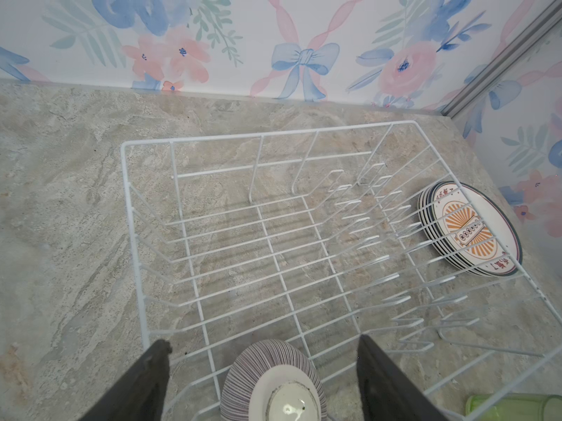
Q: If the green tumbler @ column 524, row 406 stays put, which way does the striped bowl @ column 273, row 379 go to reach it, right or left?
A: right
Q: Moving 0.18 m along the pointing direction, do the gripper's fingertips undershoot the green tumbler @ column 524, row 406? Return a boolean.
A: false
